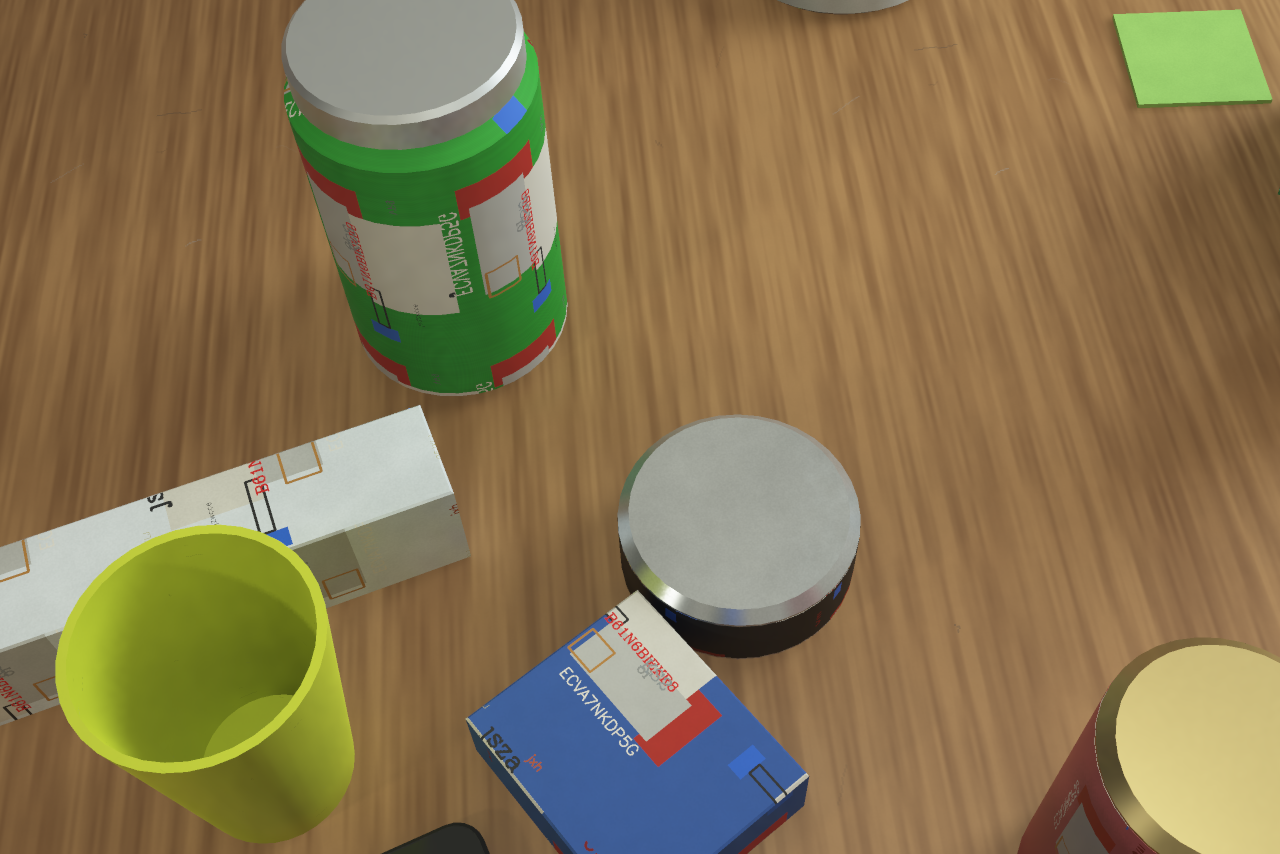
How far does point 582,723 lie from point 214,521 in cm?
14.4

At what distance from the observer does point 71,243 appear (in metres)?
0.63

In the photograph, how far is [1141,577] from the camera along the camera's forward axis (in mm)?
528

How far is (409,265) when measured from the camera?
1.667 feet

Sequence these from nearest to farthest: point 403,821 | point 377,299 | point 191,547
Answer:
1. point 191,547
2. point 403,821
3. point 377,299

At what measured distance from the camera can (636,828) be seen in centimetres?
45.3

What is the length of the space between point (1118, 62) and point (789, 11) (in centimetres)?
15.4

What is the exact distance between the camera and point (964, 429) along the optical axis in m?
0.56

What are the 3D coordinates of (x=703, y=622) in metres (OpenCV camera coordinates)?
(0.021, 0.066, 0.492)

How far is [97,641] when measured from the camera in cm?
43.3

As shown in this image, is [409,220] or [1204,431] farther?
[1204,431]

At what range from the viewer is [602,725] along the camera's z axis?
0.47 m

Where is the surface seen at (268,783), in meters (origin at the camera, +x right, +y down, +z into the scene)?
(-0.109, 0.105, 0.429)

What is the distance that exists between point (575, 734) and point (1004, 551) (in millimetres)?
176

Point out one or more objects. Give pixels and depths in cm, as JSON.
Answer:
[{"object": "tile", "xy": [1191, 59], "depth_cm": 66.8}, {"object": "box", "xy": [636, 746], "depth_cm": 46.8}]

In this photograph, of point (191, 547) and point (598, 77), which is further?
point (598, 77)

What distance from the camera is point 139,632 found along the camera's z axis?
0.45m
